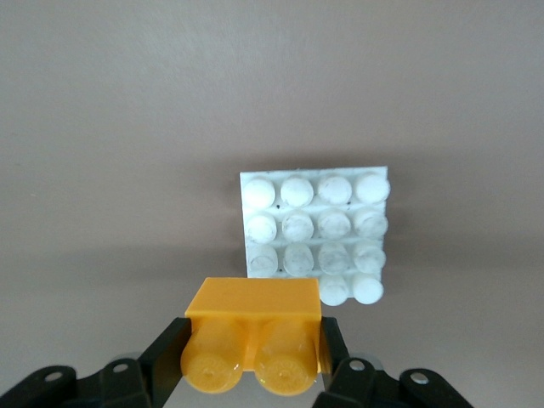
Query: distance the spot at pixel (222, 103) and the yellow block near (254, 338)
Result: Best guess: 19.1 cm.
